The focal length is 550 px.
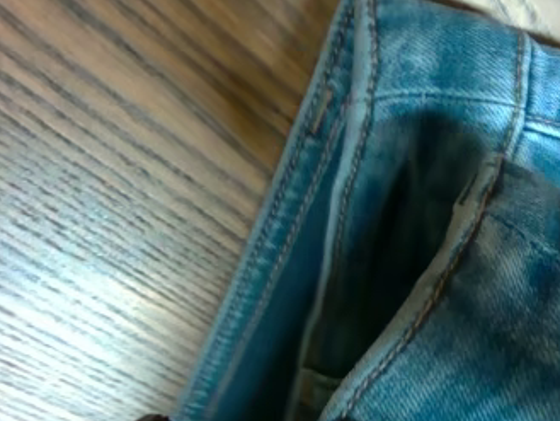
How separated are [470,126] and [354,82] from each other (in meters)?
0.029

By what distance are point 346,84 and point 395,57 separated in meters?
0.013

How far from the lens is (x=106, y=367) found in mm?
159

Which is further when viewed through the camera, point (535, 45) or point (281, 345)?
point (281, 345)

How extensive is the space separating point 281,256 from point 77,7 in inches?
2.73

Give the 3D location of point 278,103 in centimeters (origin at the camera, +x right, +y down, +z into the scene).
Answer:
(0.0, -2.4, 13.0)

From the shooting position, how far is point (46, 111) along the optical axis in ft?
0.421

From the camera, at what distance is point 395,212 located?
134 mm

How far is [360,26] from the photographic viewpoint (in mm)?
120

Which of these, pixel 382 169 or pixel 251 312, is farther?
pixel 251 312

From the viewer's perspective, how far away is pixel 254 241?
14.5 cm

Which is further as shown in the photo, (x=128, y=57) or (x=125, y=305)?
(x=125, y=305)

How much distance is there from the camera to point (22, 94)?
127 mm

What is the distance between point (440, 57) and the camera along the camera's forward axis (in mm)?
121

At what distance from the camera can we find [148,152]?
13.4 cm

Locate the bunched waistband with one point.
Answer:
(552, 285)

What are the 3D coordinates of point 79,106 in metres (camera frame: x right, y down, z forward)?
(-0.042, -0.022, 0.128)

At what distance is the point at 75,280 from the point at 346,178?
0.236 feet
